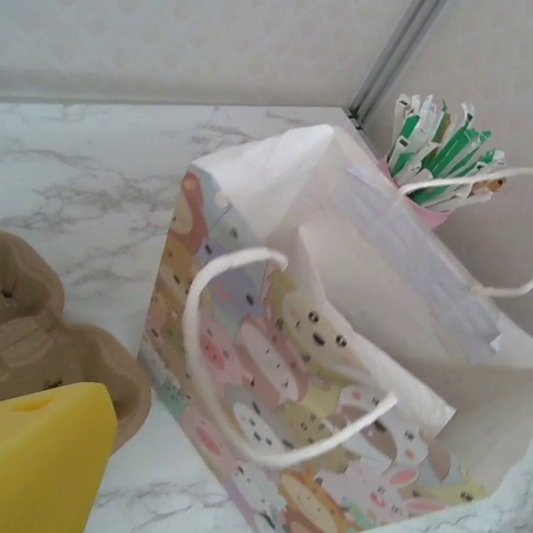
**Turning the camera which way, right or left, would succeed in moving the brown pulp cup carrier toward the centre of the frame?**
left

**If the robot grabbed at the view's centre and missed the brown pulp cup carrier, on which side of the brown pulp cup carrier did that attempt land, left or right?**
right

